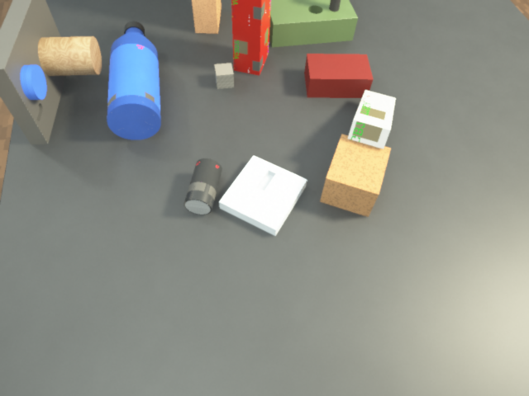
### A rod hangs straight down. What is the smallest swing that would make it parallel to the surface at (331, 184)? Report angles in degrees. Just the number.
1

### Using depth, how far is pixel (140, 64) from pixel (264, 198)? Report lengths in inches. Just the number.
9.7

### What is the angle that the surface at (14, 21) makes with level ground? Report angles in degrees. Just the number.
0

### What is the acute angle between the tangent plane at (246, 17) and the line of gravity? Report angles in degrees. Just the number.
0

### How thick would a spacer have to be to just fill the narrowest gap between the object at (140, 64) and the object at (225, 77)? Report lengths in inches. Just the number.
3.2

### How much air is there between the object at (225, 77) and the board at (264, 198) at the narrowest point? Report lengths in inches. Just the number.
5.7

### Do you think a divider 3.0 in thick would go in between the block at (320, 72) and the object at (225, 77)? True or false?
True.

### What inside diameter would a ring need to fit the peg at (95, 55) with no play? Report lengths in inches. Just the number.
1.9

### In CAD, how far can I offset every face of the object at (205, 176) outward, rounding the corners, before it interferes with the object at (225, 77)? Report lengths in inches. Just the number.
6.2

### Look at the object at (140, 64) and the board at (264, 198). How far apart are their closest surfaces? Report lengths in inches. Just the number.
5.0

